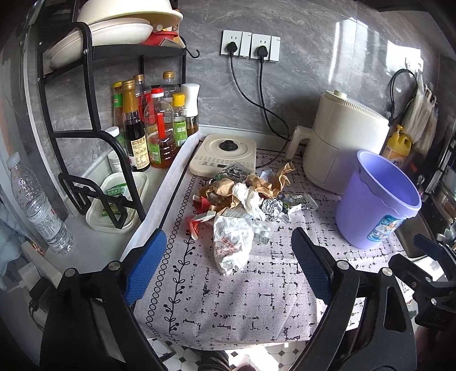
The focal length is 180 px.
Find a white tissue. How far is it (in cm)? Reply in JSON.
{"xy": [249, 197], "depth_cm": 34.3}
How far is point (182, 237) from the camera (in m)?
0.31
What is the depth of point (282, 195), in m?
0.39
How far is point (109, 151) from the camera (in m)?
0.39
